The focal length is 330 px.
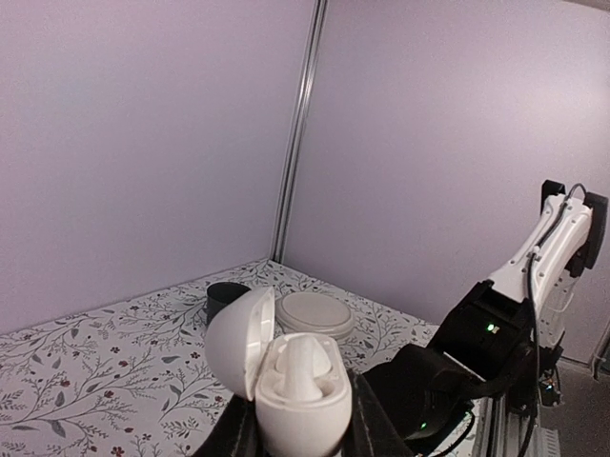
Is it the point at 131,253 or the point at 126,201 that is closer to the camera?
the point at 126,201

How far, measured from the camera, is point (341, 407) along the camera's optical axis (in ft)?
0.220

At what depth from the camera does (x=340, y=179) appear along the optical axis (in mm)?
924

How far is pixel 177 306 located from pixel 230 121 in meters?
0.450

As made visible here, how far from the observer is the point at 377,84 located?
2.709 ft

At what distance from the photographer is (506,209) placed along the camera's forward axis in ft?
2.244

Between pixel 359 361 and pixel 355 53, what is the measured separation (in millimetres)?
806

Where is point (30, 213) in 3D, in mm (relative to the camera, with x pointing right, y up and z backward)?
(-453, 18, -413)

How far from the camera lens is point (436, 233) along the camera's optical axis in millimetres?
791

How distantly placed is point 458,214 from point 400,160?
20.8 cm

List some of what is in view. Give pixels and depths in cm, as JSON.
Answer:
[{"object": "charging case", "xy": [300, 401], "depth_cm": 6.5}]

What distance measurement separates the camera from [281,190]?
101.2cm

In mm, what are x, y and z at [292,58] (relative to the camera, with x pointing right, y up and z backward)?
(-30, 485, -868)

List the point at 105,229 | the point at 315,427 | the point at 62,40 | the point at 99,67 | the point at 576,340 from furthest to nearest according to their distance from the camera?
the point at 576,340 > the point at 105,229 > the point at 99,67 > the point at 62,40 > the point at 315,427

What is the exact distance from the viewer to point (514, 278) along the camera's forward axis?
25.9 cm

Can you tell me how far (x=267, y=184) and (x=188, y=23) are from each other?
0.508 m

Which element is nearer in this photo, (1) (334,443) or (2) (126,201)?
(1) (334,443)

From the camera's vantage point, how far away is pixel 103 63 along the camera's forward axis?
17.66 inches
